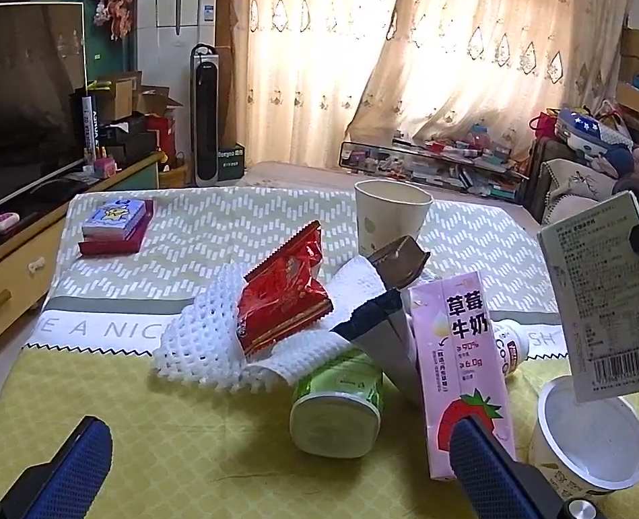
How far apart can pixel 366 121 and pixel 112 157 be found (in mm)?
1773

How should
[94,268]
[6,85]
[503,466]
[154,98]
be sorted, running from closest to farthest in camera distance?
[503,466] < [94,268] < [6,85] < [154,98]

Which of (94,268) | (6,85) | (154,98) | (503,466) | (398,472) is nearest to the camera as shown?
(503,466)

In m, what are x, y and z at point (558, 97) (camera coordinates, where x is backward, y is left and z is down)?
(-2.500, -1.757, -1.216)

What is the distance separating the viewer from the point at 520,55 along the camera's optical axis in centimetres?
243.1

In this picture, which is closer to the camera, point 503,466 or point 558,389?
point 503,466

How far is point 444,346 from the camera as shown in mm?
232

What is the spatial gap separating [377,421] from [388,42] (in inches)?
114.18

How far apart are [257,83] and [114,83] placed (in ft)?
4.03

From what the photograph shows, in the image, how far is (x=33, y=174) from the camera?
1483 millimetres

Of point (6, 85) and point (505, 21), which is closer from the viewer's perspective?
point (6, 85)

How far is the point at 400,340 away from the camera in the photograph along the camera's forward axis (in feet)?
0.71

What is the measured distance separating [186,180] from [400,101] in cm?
157.6

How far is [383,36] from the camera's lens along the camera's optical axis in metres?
2.55

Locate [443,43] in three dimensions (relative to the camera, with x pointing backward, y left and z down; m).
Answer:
(-2.515, -0.884, -1.511)

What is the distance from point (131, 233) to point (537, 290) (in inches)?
18.72

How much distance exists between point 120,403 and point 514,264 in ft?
1.55

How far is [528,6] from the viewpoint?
7.318 ft

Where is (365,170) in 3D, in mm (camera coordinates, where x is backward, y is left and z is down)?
(-2669, -309, -584)

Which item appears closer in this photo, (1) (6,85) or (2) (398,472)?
(2) (398,472)

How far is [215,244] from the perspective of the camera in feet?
1.45

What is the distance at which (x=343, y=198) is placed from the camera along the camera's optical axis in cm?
55.4

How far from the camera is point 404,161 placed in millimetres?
2664
